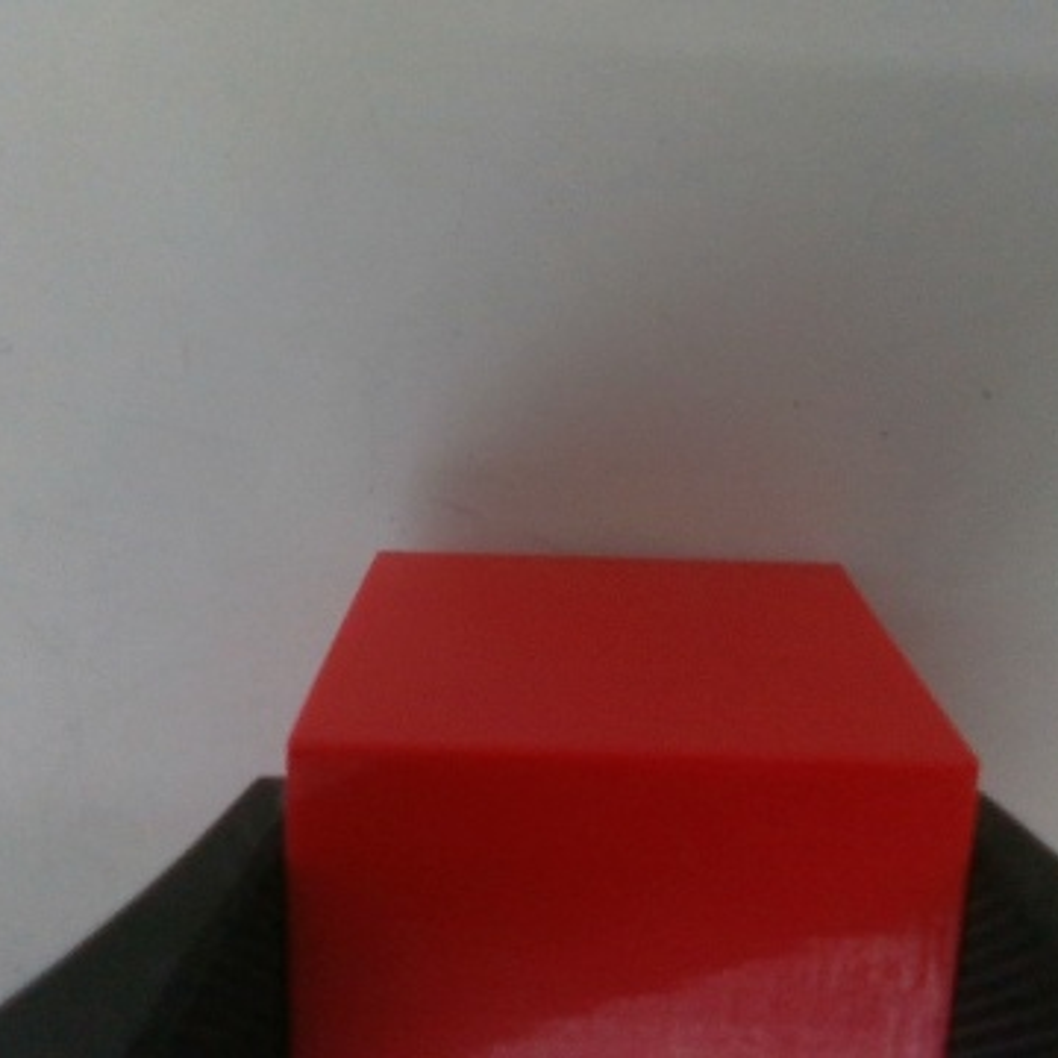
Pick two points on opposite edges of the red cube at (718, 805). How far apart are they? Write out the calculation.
True size ≈ 5.0 cm
Edge pixels: (286, 805), (974, 805)
Size in the image = 974 - 286 = 688 px
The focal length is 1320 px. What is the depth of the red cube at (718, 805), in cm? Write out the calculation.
Distance from the camera = focal length * true size / size in the image = 1320 * 5.0 / 688 = 9.6 cm
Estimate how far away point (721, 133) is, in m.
0.126
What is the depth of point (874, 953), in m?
0.099
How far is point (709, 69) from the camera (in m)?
0.125
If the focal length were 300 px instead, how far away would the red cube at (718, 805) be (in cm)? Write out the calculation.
Distance from the camera = focal length * true size / size in the image = 300 * 5.0 / 688 = 2.2 cm
